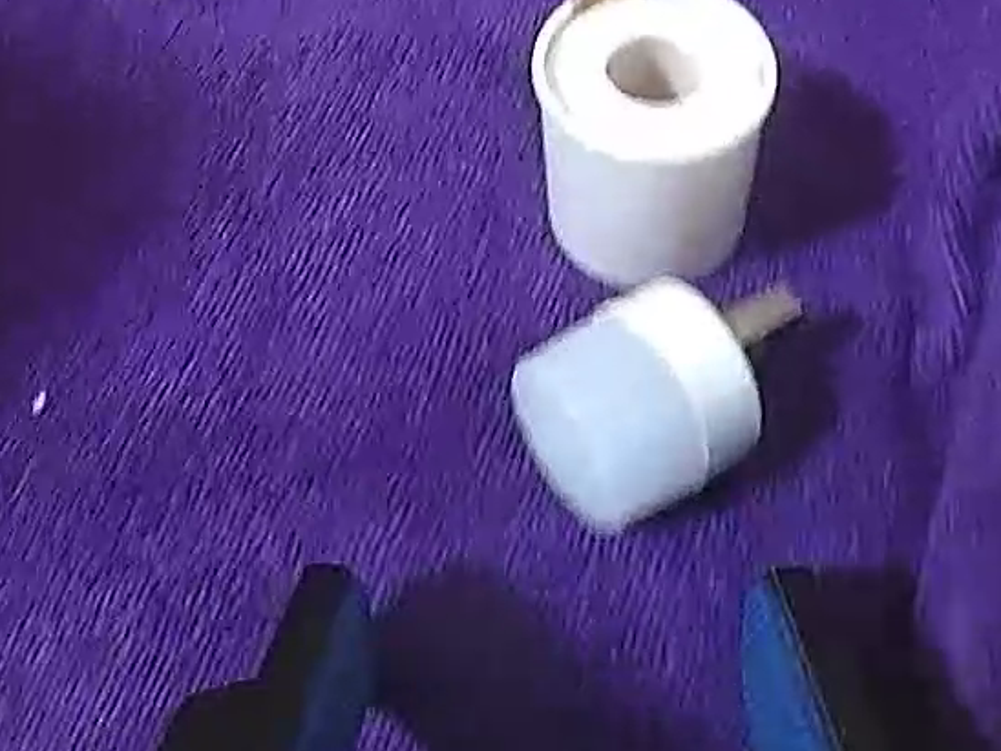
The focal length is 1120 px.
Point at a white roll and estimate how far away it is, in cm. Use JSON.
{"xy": [649, 72], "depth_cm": 13.8}
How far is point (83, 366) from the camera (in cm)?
15.0
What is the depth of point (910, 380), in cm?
14.3
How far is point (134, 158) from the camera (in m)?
0.168
